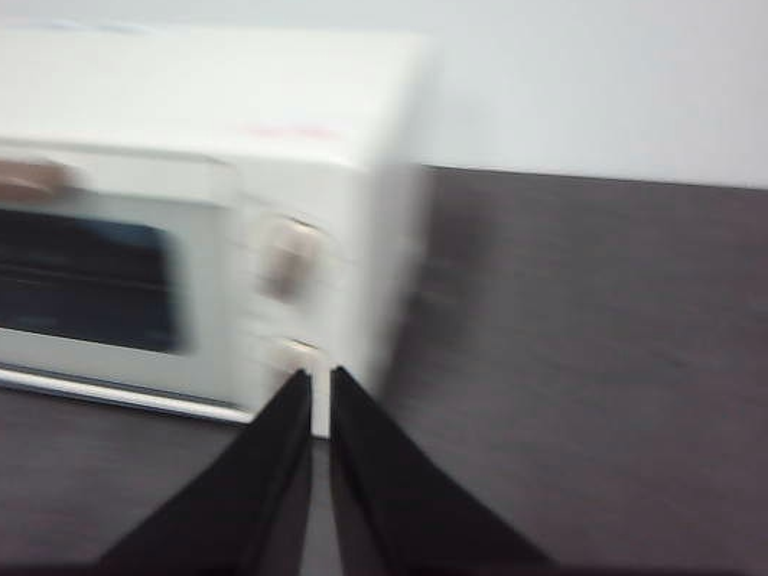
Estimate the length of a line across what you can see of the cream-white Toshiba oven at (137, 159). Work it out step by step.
Actual span ≈ 26.2 cm
Edges: (129, 402), (142, 27)
Apparent span = √((142 − 129)² + (402 − 27)²) = 375 px
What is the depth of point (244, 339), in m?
0.346
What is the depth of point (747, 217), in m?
0.614
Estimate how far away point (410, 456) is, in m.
0.087
